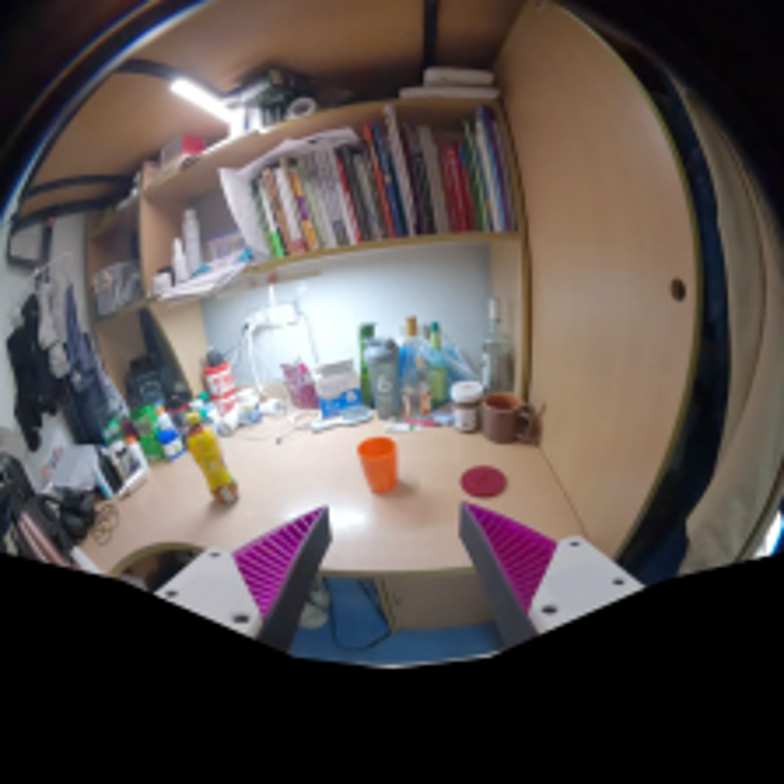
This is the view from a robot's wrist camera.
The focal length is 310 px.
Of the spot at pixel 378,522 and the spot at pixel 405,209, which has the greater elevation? spot at pixel 405,209
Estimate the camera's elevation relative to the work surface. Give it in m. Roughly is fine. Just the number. 0.42
